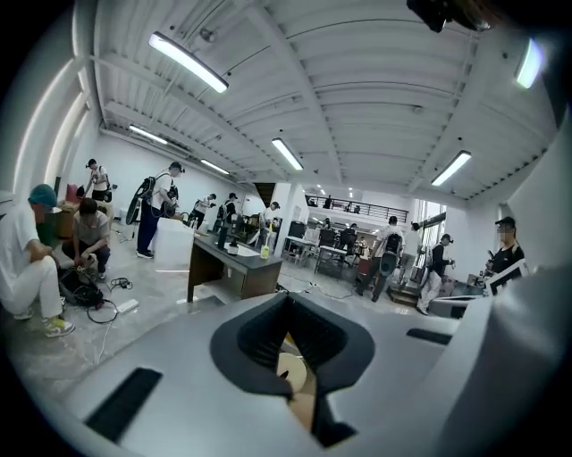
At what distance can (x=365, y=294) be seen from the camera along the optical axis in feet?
8.47

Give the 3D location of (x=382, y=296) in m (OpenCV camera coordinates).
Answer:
(2.257, 1.632, 2.508)

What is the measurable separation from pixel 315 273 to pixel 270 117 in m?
3.70

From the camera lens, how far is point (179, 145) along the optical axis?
10.360 ft

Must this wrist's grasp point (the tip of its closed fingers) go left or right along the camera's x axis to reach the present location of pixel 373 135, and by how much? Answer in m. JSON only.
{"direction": "right", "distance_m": 1.449}

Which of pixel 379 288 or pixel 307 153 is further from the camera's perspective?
pixel 307 153

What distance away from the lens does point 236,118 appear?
210.8 centimetres

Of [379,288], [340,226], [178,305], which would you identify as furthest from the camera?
[340,226]

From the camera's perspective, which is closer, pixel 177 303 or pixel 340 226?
pixel 177 303

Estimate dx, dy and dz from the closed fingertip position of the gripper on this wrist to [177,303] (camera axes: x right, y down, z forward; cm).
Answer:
(-111.7, 74.8, 94.6)

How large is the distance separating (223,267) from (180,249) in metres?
1.06

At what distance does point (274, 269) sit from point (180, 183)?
4624 millimetres

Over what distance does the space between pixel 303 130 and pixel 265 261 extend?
7.863 feet

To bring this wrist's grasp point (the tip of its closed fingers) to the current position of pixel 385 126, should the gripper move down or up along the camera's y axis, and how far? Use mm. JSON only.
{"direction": "up", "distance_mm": 1556}

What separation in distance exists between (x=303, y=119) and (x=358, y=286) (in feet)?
11.20

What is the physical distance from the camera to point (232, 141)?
3009mm

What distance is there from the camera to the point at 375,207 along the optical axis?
4.37m

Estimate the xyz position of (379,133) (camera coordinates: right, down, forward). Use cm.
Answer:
(151.5, -150.1, 165.2)

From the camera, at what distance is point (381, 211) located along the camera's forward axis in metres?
4.30

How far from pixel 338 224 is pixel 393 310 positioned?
134.35 inches

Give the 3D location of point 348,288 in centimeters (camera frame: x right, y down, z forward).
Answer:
(144.1, 143.4, 276.9)

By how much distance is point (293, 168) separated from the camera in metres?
3.92

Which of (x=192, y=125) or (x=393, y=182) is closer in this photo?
(x=192, y=125)

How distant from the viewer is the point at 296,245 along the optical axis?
4.18 meters

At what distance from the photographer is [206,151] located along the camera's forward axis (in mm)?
3435

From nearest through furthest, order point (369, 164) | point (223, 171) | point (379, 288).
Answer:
1. point (379, 288)
2. point (369, 164)
3. point (223, 171)

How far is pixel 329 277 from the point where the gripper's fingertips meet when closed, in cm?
373.1
